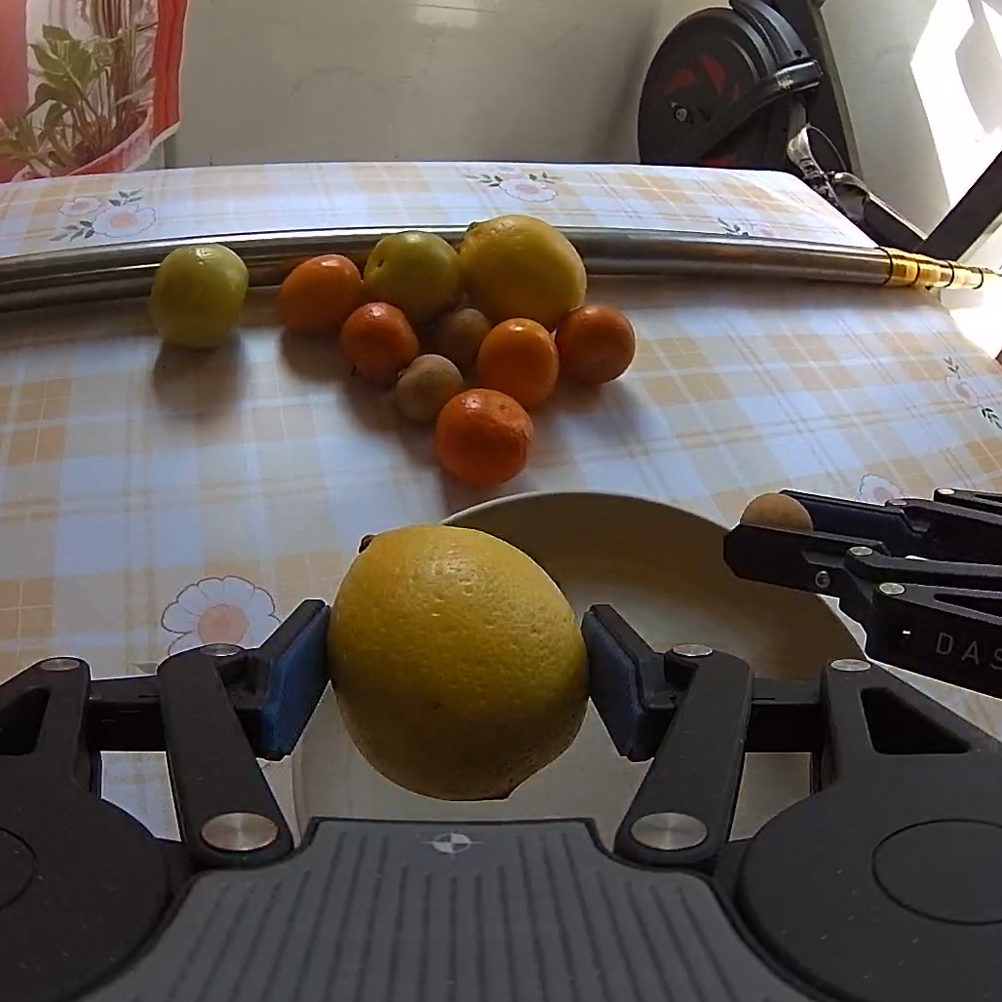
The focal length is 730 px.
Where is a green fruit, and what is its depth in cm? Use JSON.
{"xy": [199, 285], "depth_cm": 29.0}
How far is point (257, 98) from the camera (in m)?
1.269
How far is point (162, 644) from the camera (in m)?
0.219
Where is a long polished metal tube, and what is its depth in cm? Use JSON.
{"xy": [117, 271], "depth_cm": 31.5}
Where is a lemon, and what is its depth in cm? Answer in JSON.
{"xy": [453, 645], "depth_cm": 11.9}
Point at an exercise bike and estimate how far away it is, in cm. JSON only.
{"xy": [740, 87], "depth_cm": 111.2}
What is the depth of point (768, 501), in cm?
22.6
